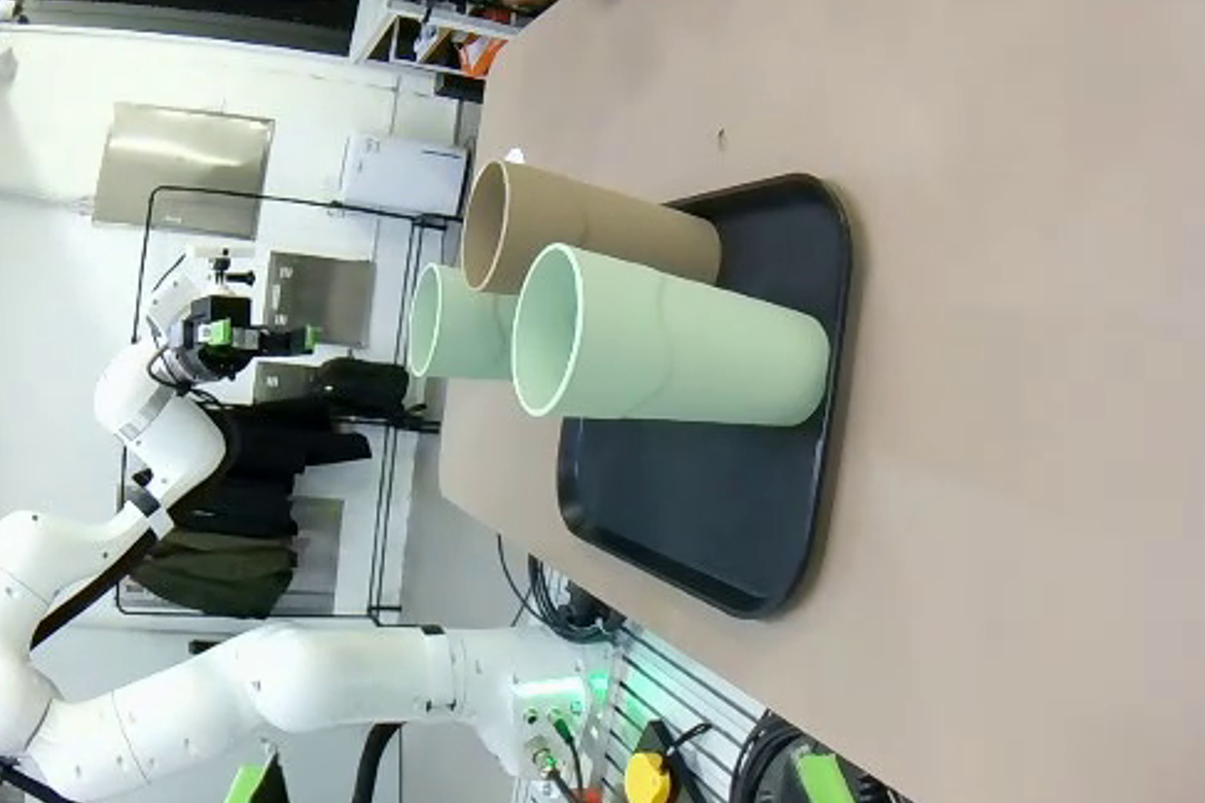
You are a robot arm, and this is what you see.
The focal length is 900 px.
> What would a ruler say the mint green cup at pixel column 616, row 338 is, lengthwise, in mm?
172 millimeters
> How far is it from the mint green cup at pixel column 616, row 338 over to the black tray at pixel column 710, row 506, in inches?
8 inches
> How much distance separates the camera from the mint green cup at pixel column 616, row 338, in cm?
41 centimeters
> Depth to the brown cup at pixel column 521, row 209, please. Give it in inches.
20 inches
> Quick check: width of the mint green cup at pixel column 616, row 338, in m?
0.07 meters
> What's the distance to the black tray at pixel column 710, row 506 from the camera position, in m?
0.58 meters
